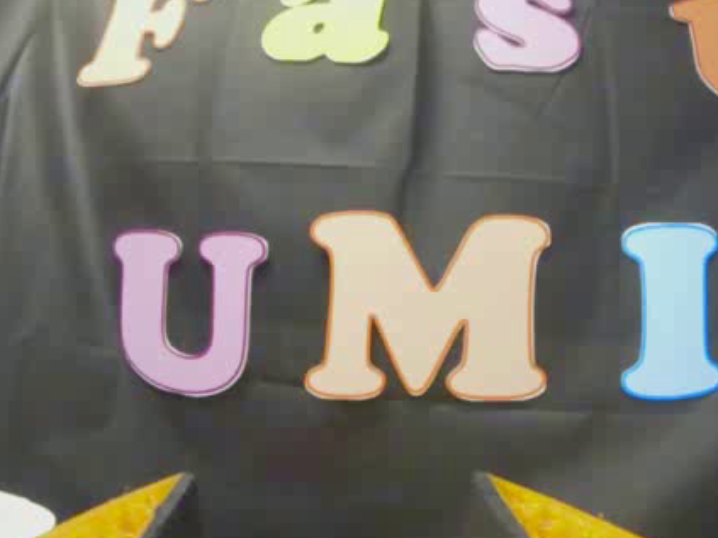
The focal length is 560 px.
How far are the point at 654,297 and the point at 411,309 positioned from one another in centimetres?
39.2

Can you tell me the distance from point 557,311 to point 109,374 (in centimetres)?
75.8

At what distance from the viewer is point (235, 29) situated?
956mm

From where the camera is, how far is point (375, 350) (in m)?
0.831

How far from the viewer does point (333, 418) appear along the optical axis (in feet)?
2.688

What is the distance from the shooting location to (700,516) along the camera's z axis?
679 millimetres

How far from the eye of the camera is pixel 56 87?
2.856ft

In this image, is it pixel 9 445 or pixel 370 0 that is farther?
pixel 370 0

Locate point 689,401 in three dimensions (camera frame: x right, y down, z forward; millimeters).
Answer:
(525, 238, 732)

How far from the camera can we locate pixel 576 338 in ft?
2.635

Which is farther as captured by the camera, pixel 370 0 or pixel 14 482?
pixel 370 0

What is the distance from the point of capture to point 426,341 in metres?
0.819

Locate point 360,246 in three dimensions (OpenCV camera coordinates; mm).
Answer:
(3, -39, 847)

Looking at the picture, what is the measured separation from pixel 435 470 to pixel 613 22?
1.019m

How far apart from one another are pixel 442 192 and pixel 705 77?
0.642 meters

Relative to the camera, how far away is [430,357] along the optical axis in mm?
815

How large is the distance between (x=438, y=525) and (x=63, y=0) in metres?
1.324

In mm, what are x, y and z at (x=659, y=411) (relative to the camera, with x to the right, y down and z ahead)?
(473, 254, 744)

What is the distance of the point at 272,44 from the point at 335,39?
0.392ft

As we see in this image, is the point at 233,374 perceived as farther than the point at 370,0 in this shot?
No

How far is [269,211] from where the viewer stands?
0.871 meters
